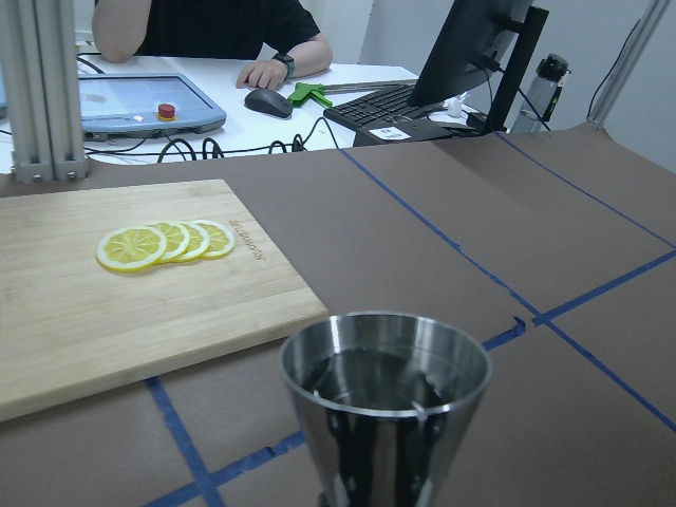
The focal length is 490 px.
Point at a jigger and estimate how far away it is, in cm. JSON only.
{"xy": [388, 386], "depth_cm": 14.0}
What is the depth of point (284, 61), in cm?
124.3
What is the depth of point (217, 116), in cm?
93.2
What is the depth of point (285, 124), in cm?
105.6
